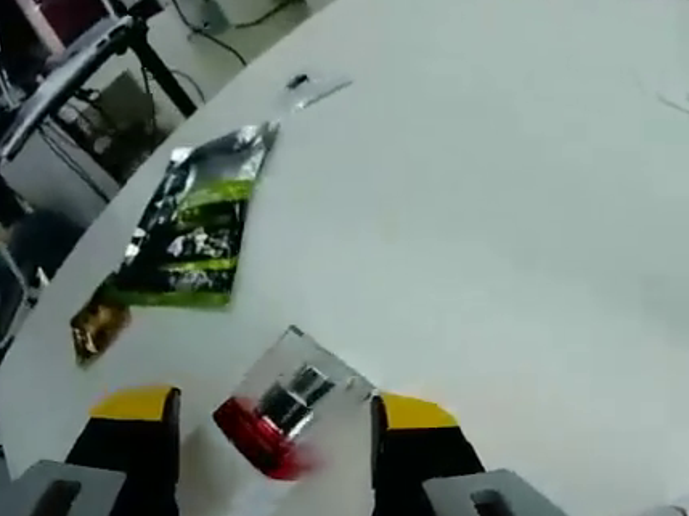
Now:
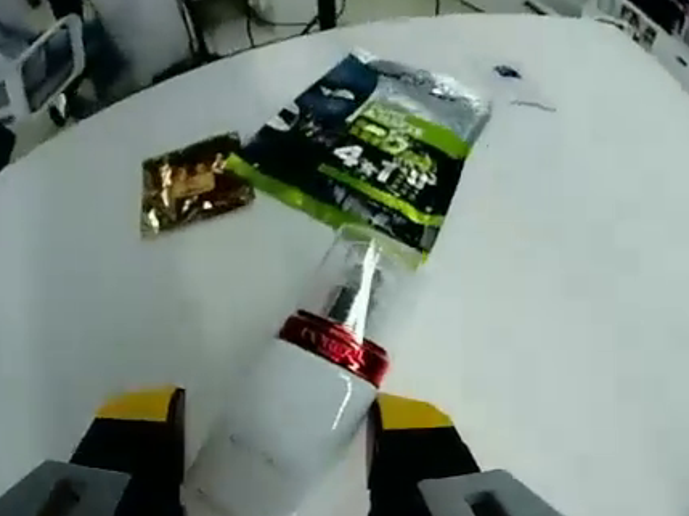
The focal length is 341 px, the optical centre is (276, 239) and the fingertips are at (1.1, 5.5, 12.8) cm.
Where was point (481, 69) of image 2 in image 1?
[277, 95]
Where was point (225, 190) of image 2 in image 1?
[116, 314]
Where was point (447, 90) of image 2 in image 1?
[244, 139]
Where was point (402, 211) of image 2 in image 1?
[213, 267]
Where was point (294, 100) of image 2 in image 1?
[138, 225]
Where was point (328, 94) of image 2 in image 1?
[160, 205]
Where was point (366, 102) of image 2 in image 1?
[183, 195]
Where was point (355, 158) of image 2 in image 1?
[180, 246]
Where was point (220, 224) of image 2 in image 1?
[120, 339]
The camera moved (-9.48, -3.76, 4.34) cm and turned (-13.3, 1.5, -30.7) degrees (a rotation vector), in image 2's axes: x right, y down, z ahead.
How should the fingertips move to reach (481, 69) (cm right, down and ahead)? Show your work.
Same point in image 1: (277, 95)
Lens distortion: too large to triangulate
Depth by eye ≈ 22.0 cm
Right of the camera ≈ 17.0 cm
Down from the camera ≈ -14.1 cm
Offset = (right, down, depth) - fingertips = (17.0, -14.1, 22.0) - (1.1, 5.5, 12.8) = (15.9, -19.6, 9.2) cm
Between the fingers? no
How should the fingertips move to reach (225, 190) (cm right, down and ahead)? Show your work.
Same point in image 1: (116, 314)
Lens distortion: too large to triangulate
Depth by eye ≈ 17.6 cm
Right of the camera = (x - centre x) × depth / focal length = (225 - 276) × 17.6 / 341 = -2.6 cm
Down from the camera = (y - centre y) × depth / focal length = (190 - 239) × 17.6 / 341 = -2.5 cm
Offset = (right, down, depth) - fingertips = (-2.6, -2.5, 17.6) - (1.1, 5.5, 12.8) = (-3.7, -8.0, 4.8) cm
Between the fingers? no
